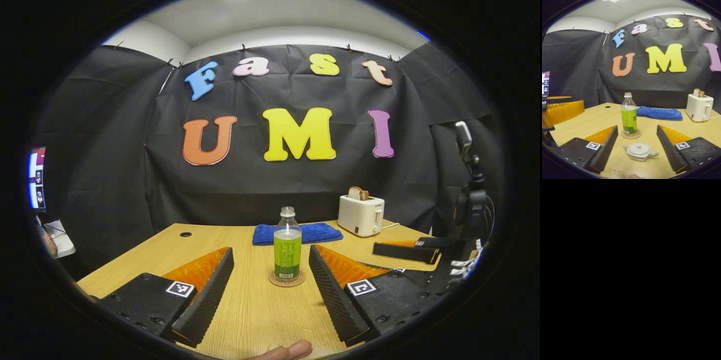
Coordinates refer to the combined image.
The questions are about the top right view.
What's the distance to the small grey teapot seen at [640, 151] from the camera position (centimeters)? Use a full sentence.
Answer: The z-distance from the camera to the small grey teapot seen at [640, 151] is 12.7 centimeters.
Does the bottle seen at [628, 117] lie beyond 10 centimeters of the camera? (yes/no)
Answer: Yes
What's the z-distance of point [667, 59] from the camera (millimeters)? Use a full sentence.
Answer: Measured from the camera, point [667, 59] is 597 millimeters away.
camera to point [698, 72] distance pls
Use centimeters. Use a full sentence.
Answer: From the viewpoint of this photo, point [698, 72] is 43.3 centimeters away.
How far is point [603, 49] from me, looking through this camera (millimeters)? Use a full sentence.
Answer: The depth of point [603, 49] is 1131 millimeters.
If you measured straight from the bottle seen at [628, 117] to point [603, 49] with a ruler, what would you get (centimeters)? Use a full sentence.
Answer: Taking depth into account, the bottle seen at [628, 117] and point [603, 49] are 130.7 centimeters apart.
